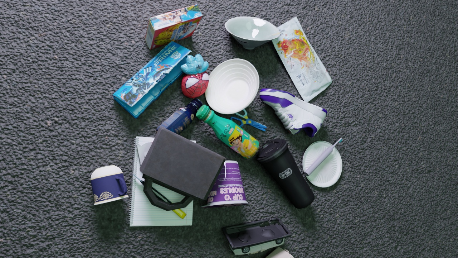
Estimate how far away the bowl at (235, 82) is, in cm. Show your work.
Edge pixels: (232, 58), (232, 113)
Actual span ≈ 16.7 cm
Span in pixels = 113 − 58 = 55 px
Focal length ≈ 330 px
Distance from the camera = focal length × actual span / span in pixels = 330 × 16.7 / 55 = 100.2 cm
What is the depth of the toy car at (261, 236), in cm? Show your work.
Edge pixels: (228, 242), (290, 231)
Actual span ≈ 18.6 cm
Span in pixels = √((290 − 228)² + (242 − 231)²) = 63 px
Distance from the camera = focal length × actual span / span in pixels = 330 × 18.6 / 63 = 97.4 cm
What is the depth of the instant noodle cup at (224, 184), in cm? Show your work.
Edge pixels: (226, 160), (226, 206)
Actual span ≈ 13.3 cm
Span in pixels = 206 − 160 = 46 px
Distance from the camera = focal length × actual span / span in pixels = 330 × 13.3 / 46 = 95.4 cm
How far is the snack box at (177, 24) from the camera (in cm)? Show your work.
Edge pixels: (145, 35), (202, 17)
Actual span ≈ 16.8 cm
Span in pixels = √((202 − 145)² + (35 − 17)²) = 60 px
Distance from the camera = focal length × actual span / span in pixels = 330 × 16.8 / 60 = 92.4 cm
